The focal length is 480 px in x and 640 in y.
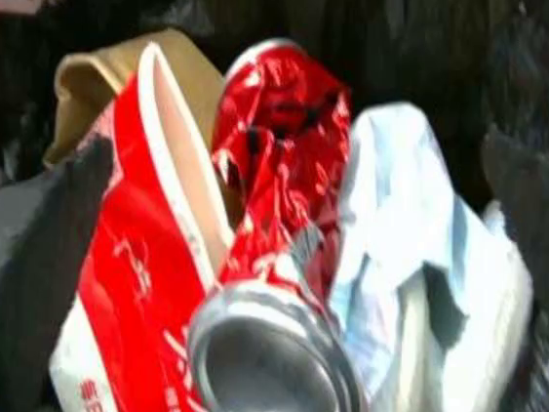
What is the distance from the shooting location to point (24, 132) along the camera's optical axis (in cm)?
23.7

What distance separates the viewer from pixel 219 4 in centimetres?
25.9

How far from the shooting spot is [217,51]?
0.271 metres

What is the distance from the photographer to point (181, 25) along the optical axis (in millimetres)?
264

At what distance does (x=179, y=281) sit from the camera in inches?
7.49

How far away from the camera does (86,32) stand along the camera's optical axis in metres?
0.259

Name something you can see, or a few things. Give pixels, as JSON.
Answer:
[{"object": "crushed red can", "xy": [282, 147]}]

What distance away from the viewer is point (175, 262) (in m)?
0.189

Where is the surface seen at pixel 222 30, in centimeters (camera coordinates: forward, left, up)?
(26.6, 2.9, 7.5)

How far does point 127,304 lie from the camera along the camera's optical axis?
0.638ft

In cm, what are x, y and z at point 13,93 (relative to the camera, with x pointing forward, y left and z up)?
(23.1, 13.0, 4.2)
